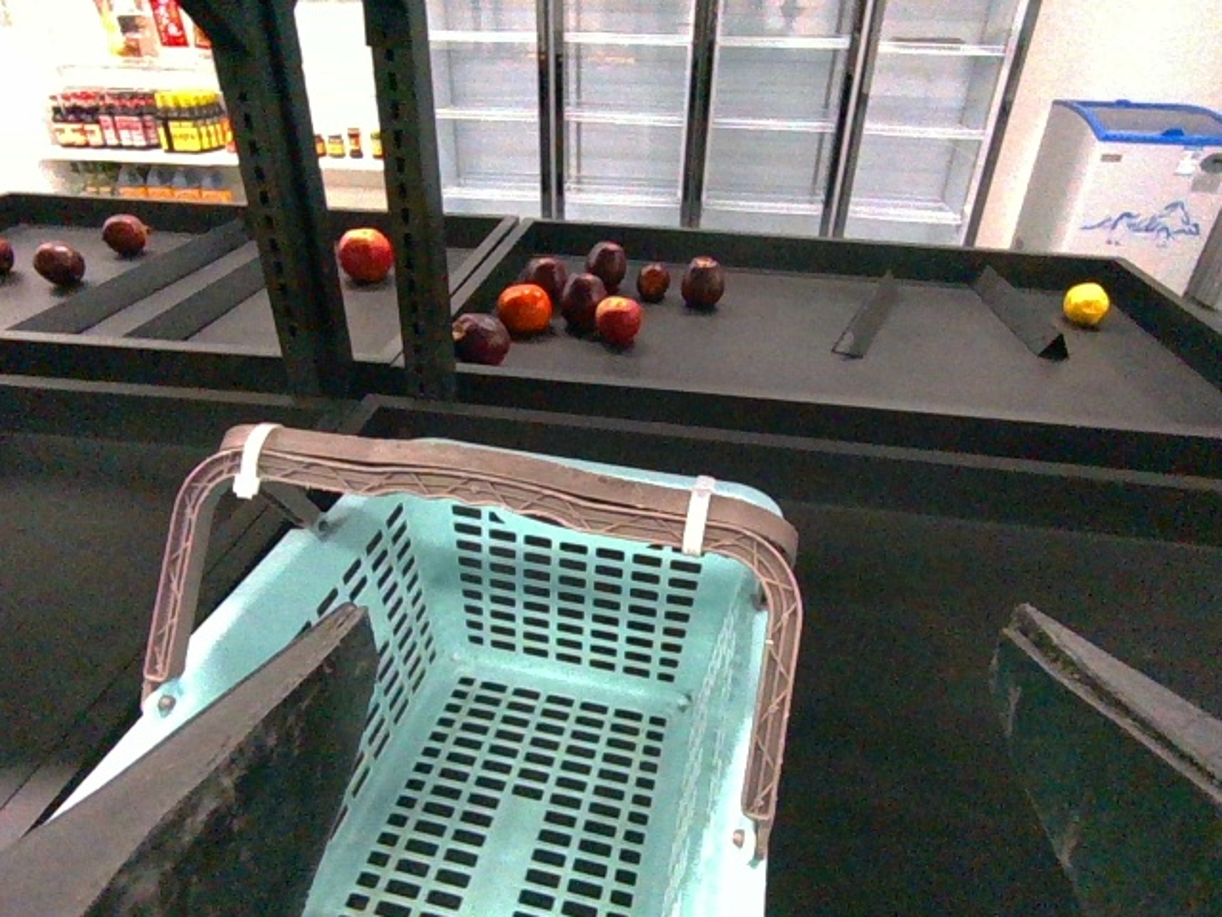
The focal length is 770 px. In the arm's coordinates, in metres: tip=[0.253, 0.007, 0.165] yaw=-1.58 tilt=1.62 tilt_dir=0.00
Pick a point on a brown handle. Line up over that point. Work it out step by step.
Brown handle: pixel (583, 501)
Spot straight below the gripper: below the picture
Gap right in the picture ≈ -0.018 m
Gap up in the picture ≈ 0.193 m
Picture right, in the arm's axes = (cos(yaw), sin(yaw)) = (cos(-1.58), sin(-1.58)) = (-0.009, -1.000)
Picture up, in the arm's axes = (-sin(yaw), cos(yaw)) = (1.000, -0.009)
Move = gap right × picture right + gap up × picture up = -0.018 × (-0.009, -1.000) + 0.193 × (1.000, -0.009) = (0.193, 0.016) m
Goal = tip + move = (0.253, 0.007) + (0.193, 0.016) = (0.446, 0.023) m
Distance to move = √(0.193² + 0.016²) = 0.194 m
Already lined up (within 0.02 m)? 0.194 ≥ 0.02, so no
